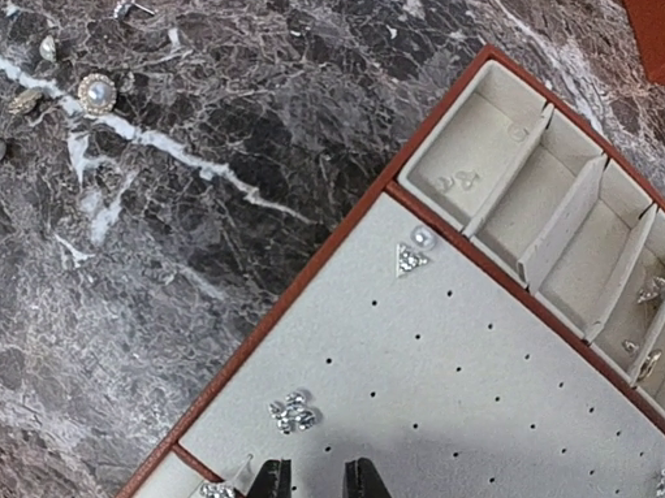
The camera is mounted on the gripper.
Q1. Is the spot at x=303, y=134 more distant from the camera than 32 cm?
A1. No.

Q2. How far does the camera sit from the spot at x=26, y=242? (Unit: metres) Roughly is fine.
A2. Roughly 0.13 m.

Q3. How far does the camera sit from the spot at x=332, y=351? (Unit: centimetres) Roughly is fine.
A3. Looks like 11 cm.

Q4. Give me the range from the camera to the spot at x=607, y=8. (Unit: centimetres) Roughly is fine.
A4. About 16 cm.

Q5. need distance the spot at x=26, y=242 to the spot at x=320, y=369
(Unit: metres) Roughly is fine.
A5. Somewhere around 0.11 m.

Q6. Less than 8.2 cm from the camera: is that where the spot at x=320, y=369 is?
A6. No.

